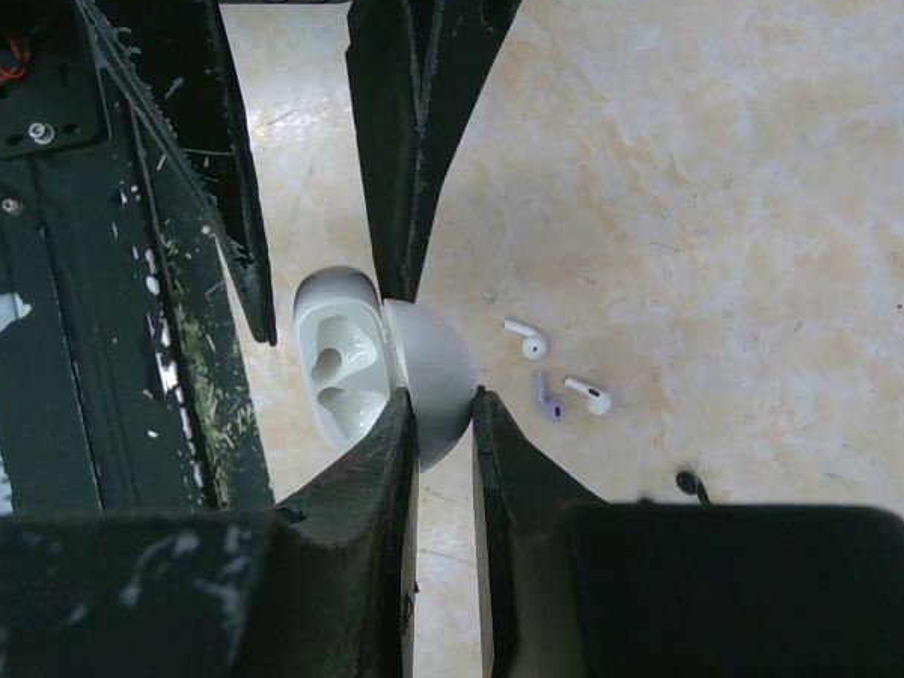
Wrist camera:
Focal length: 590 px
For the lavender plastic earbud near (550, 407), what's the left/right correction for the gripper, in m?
Estimate: 0.056 m right.

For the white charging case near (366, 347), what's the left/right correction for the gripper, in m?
Estimate: 0.020 m left.

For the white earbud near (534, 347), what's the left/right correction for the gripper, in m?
Estimate: 0.046 m right.

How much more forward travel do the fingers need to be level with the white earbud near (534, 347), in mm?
Roughly 149 mm.

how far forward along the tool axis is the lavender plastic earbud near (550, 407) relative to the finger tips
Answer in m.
0.116 m from the fingertips.

